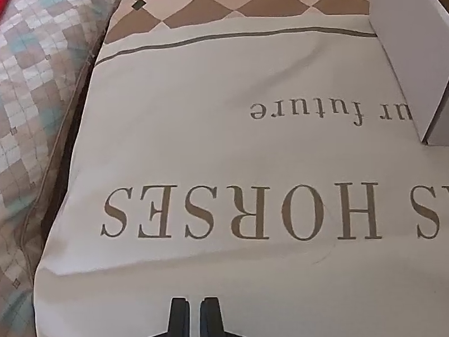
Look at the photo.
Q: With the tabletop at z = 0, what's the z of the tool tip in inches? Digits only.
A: 0.9
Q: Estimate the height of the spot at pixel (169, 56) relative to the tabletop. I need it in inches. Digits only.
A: 0.0
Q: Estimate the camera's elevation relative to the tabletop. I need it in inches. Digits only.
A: 6.0
